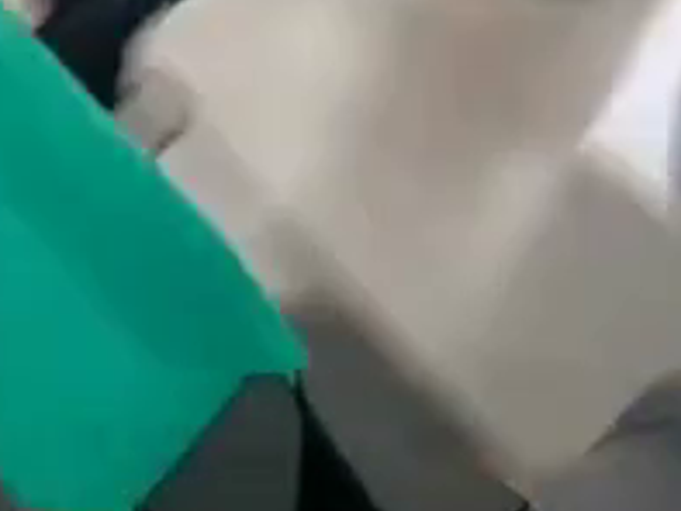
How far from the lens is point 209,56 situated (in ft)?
9.866

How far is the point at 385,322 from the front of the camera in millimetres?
2159

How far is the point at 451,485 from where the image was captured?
0.080 m

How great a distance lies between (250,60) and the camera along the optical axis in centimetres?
311.1

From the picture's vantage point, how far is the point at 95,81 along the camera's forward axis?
0.601 m

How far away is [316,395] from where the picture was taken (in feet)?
0.328

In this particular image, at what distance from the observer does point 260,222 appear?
7.539 feet
